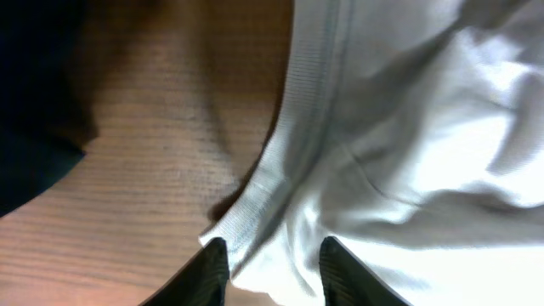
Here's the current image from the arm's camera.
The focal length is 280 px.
- How far forward must the end effector still travel before its fingertips draw even with the cloth at (399, 170) in m?
- 0.020 metres ahead.
- Determine whether the gripper is lined up with the cloth at (399, 170) to a tolerance of 0.02 metres.
- No
